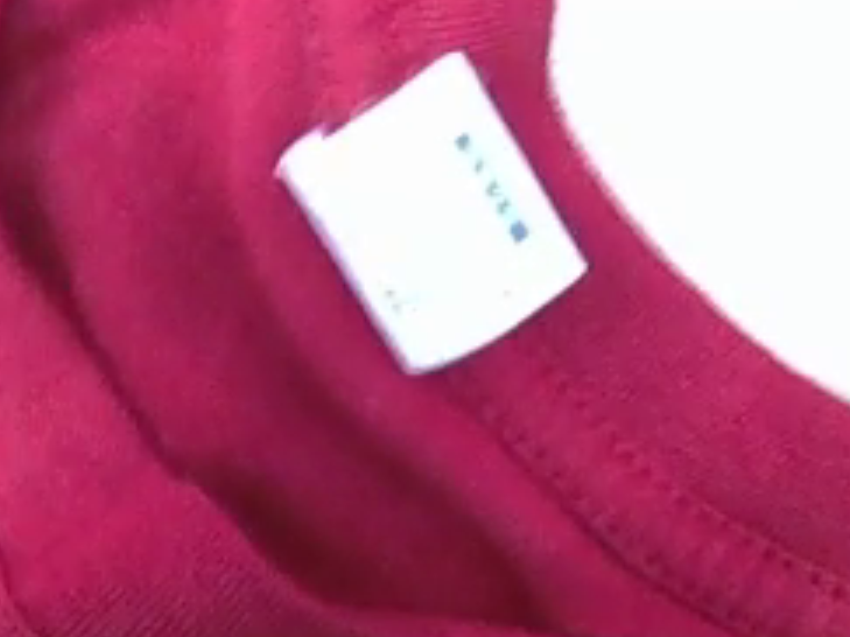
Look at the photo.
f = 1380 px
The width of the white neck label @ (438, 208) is 2.0 centimeters.
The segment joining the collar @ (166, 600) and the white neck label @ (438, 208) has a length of 4.6 centimeters.
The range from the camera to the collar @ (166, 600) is 13.5 centimeters.
